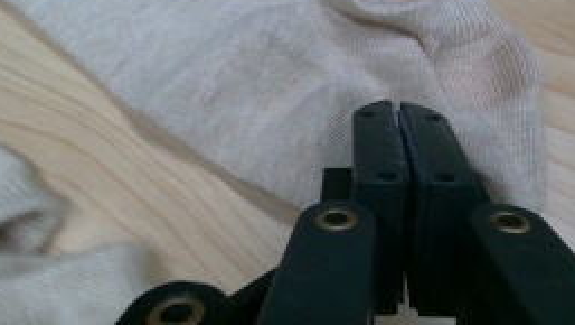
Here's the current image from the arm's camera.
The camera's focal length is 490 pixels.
Operator: the camera and the spot at pixel (30, 48) less than 7 cm apart?
Robot: No.
Operator: How far off is the spot at pixel (283, 240) from whoever took this picture in cm?
Robot: Approx. 10.8 cm.
Operator: If you stretched a string from the spot at pixel (309, 101) straight to the spot at pixel (68, 276), how long would it be in cm?
Robot: Approx. 5.6 cm.
Operator: Depth estimate for the spot at pixel (16, 225), please. Use cm.
Robot: Approx. 10.8 cm.
Operator: How far away does the spot at pixel (309, 101) sit from the point where this was shot in cm?
Robot: Approx. 10.2 cm.
Operator: Can you tell how far the spot at pixel (189, 155) is from the camera in cm?
Robot: Approx. 11.8 cm.
Operator: In this image, is the spot at pixel (491, 101) over 4.6 cm away from the camera?
Robot: Yes.
Operator: How far is it from the spot at pixel (189, 155) over to the spot at pixel (16, 225) in cm?
Robot: Approx. 3.6 cm.
